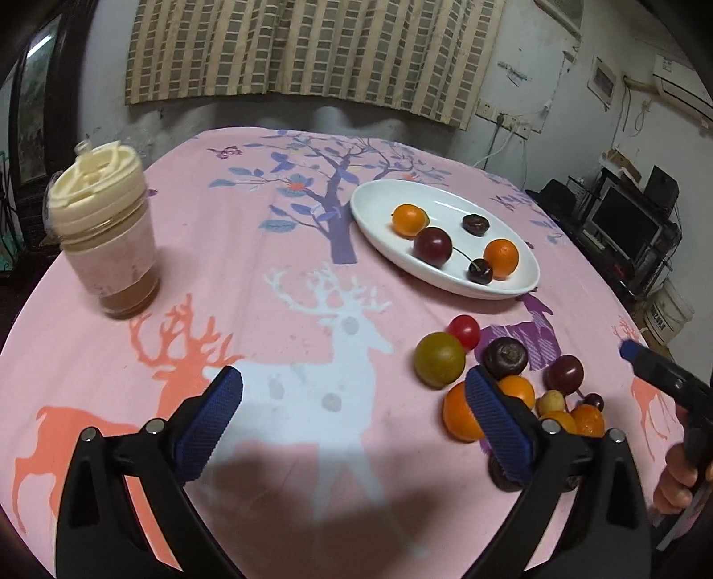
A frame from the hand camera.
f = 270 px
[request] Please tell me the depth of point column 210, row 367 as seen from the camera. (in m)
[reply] 0.159 metres
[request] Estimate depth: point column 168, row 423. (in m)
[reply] 0.065 metres
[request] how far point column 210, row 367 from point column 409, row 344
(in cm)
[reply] 14.9 centimetres
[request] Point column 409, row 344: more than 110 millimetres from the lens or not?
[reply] yes
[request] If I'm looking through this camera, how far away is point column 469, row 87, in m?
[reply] 0.764 metres
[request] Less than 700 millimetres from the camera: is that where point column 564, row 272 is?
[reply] yes
